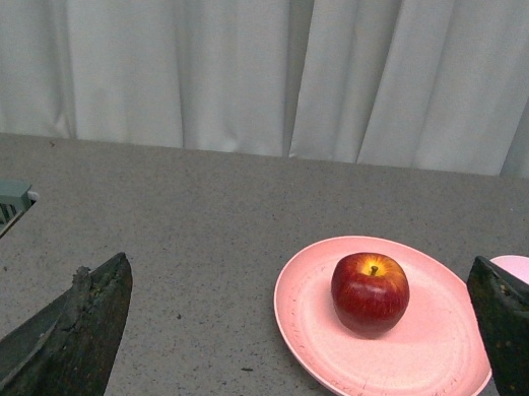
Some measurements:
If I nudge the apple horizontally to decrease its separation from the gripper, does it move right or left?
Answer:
Left
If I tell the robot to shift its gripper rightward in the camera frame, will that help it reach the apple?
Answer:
Yes
